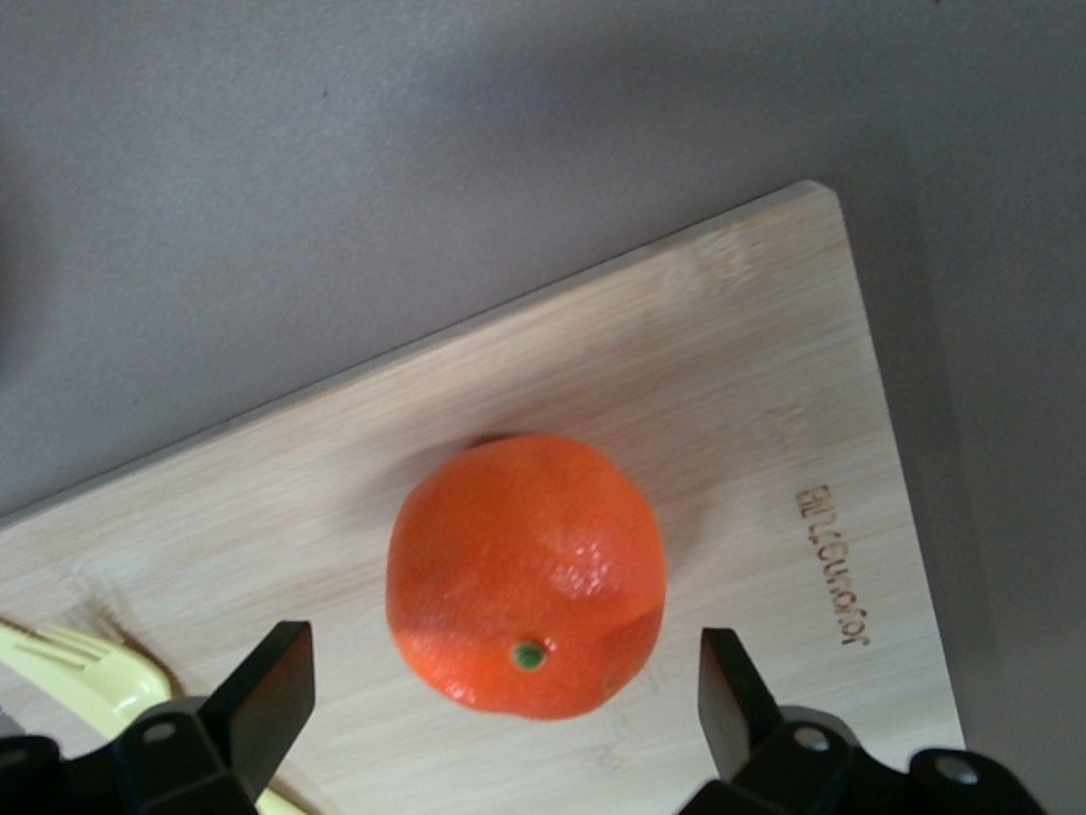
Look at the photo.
<question>Who's closer to the camera, the orange at [528, 571] or the yellow fork at [68, 668]?</question>
<answer>It's the orange.</answer>
<question>Does the orange at [528, 571] measure less than 5 cm from side to side? Yes or no?</question>
<answer>No.</answer>
